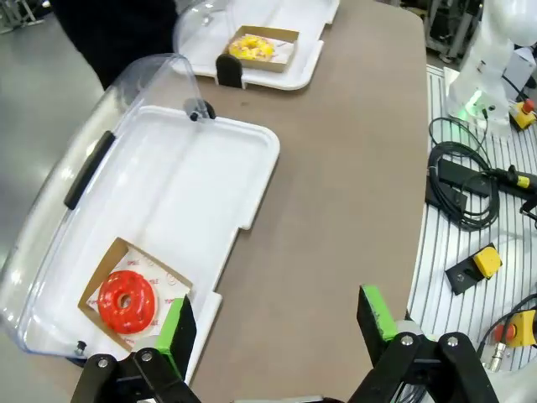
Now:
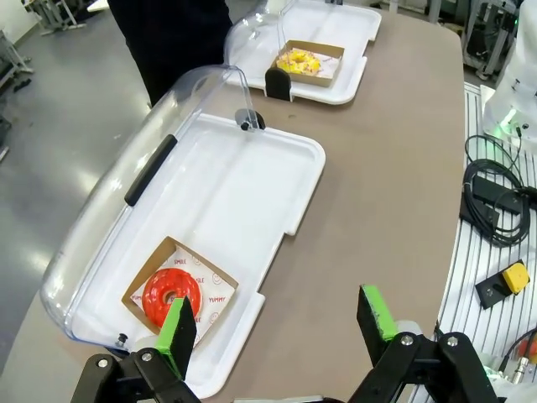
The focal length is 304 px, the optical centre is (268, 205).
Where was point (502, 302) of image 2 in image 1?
[474, 287]
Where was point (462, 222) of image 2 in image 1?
[429, 206]
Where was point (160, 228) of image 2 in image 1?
[112, 229]
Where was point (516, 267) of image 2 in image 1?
[487, 251]
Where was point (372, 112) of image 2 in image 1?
[330, 97]
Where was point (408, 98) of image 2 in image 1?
[367, 81]
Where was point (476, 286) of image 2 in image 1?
[446, 272]
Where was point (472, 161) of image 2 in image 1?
[437, 144]
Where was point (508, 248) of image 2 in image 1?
[478, 232]
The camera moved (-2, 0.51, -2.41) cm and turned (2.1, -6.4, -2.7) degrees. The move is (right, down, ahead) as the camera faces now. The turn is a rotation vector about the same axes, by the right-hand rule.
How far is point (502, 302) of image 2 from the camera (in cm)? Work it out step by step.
In image 1: (474, 287)
Lens distortion: too large to triangulate
Estimated depth ≈ 49.1 cm
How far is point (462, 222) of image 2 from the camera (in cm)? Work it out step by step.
In image 1: (429, 206)
Lens distortion: too large to triangulate
Estimated depth ≈ 59.3 cm
